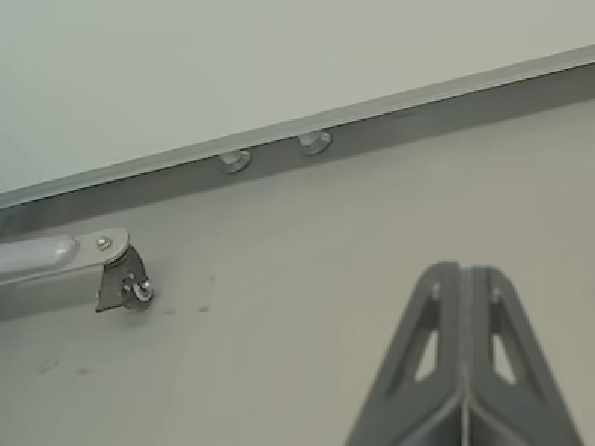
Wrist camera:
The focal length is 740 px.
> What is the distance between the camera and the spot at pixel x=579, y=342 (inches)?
approximately 21.8 inches
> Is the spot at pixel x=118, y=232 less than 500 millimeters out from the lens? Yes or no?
no
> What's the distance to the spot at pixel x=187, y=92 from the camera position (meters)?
approximately 0.782 meters
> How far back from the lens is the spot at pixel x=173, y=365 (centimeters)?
approximately 73.3 centimeters
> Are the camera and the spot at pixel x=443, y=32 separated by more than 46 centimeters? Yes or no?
yes
